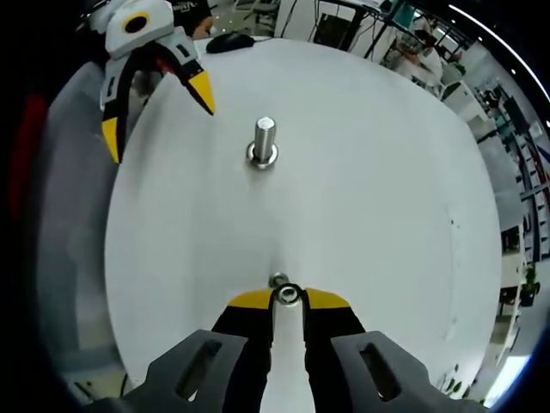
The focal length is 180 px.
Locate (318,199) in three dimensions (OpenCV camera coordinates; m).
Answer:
(0.045, -0.014, 0.213)

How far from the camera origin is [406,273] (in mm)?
207

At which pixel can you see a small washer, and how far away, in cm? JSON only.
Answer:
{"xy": [286, 296], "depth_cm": 12.6}

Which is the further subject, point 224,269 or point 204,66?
point 204,66

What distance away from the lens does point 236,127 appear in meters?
0.223

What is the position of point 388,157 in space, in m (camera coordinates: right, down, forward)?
(0.176, -0.086, 0.252)

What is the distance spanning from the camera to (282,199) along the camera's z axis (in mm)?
206

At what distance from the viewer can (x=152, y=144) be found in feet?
0.656

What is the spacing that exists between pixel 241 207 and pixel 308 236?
0.267 ft

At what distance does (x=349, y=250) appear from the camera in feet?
0.666

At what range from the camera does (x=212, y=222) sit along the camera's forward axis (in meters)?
0.188

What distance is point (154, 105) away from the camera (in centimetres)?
21.7

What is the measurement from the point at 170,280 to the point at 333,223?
7.86 inches

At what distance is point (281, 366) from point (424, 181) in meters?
0.365

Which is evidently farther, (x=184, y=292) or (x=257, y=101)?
(x=257, y=101)

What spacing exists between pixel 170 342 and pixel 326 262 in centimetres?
21.3

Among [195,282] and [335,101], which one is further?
[335,101]

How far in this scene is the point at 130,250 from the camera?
163 millimetres
